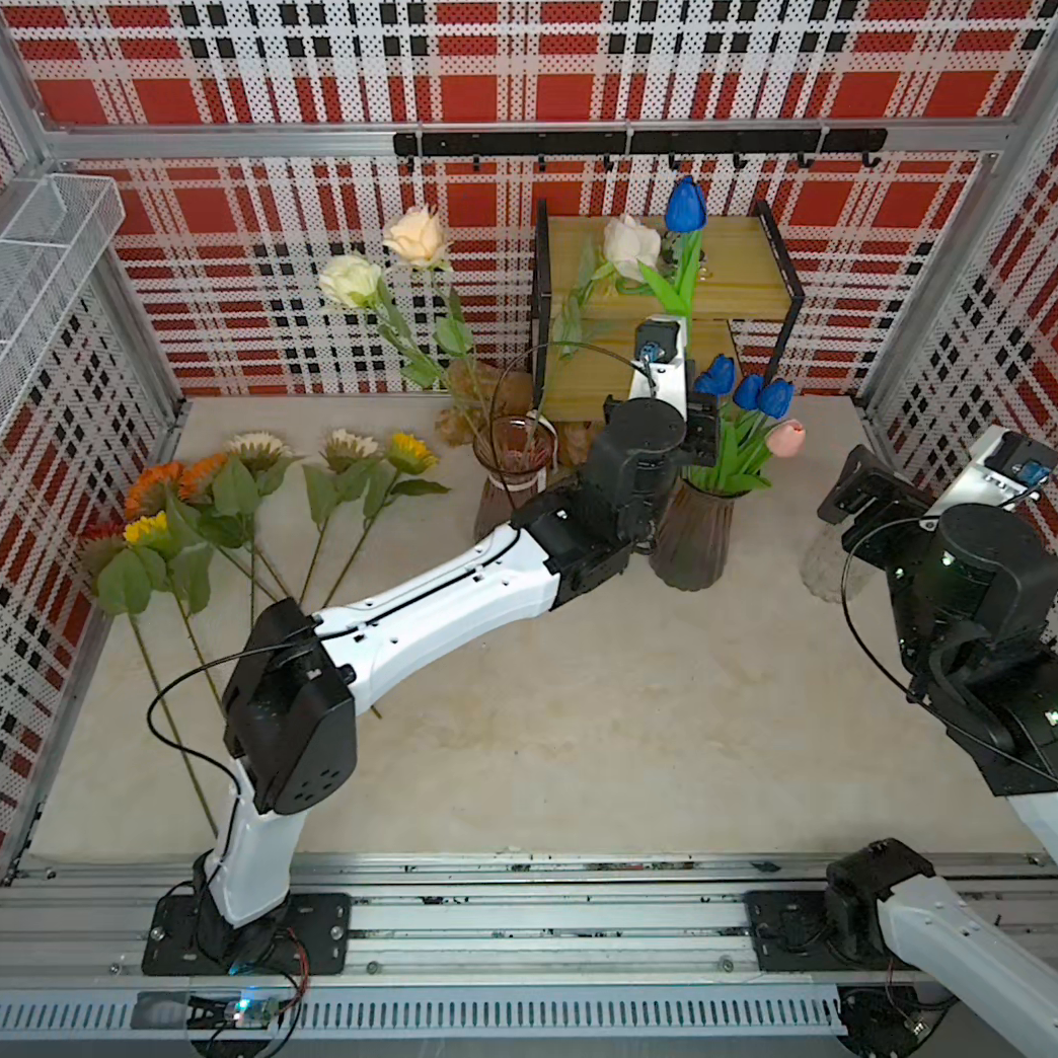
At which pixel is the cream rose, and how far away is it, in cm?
(420, 235), 78.0 cm
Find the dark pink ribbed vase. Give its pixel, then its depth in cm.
(695, 560), 96.1 cm
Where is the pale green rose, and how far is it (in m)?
(351, 279), 0.801 m
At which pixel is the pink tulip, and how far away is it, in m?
(785, 440), 0.769 m
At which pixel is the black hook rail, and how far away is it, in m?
(804, 143), 0.906 m
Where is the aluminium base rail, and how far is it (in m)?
(446, 957), 0.743 m
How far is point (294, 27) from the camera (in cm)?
83.5
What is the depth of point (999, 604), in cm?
44.7
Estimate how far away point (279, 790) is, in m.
0.480
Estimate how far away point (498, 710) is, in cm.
90.7
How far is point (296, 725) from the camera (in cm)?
46.8
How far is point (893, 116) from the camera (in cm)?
91.6
